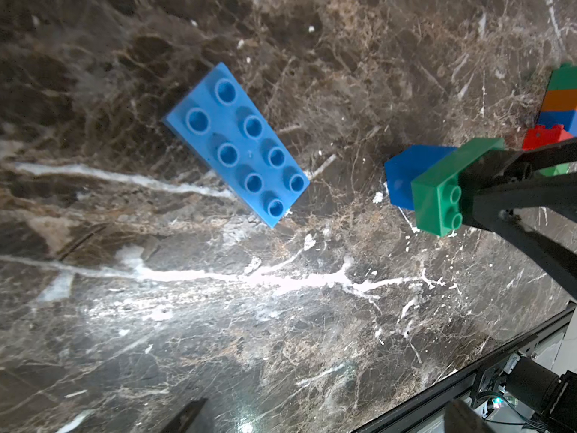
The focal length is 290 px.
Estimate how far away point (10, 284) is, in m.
0.11
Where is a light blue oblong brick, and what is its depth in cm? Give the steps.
Location: (235, 144)
Opposite edges: (217, 173), (267, 123)
Apparent span = √((267 - 217)² + (173 - 123)²) = 71 px
Actual span ≈ 3.0 cm
Depth = focal length · actual span / apparent span = 290 · 3.0 / 71 = 12.3 cm
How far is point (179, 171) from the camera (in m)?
0.14
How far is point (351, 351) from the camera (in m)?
0.25
